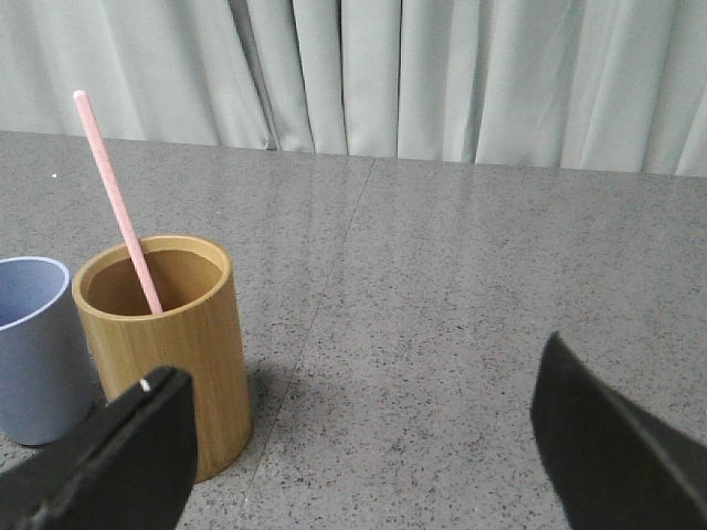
Input: Depth to the blue cup near <45, 367>, please. Report lengths in inches. Return JSON.
Output: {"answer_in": 12.8}
Input: What direction, left or right, puts the gripper in line with the bamboo holder near <194, 337>? Return JSON.
Output: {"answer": "left"}
Input: Give me the depth of the bamboo holder near <194, 337>. Report lengths in inches. Return JSON.
Output: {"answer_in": 11.1}
Input: Where does the blue cup near <45, 367> sit laterally compared with the fingertips? Report lengths in inches. Return JSON. Positive means right.
Output: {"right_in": -7.2}
